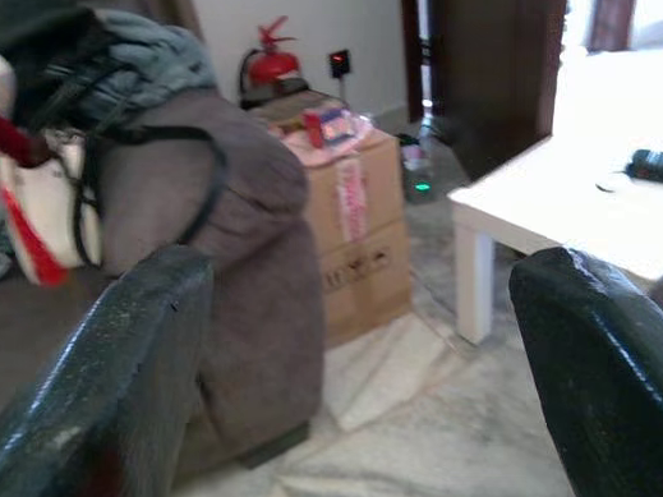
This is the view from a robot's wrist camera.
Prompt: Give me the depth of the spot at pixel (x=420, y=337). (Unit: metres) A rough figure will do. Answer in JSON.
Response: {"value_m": 1.09}

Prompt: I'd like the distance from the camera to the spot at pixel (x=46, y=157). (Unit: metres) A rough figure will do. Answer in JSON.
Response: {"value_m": 0.65}

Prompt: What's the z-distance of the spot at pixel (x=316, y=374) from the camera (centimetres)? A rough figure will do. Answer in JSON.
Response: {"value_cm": 82}

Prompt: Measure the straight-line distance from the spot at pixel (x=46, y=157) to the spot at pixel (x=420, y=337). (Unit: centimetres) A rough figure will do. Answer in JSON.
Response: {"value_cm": 77}

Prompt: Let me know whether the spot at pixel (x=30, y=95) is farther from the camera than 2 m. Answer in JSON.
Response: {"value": false}

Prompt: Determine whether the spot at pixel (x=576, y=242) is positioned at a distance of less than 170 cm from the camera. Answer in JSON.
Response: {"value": true}

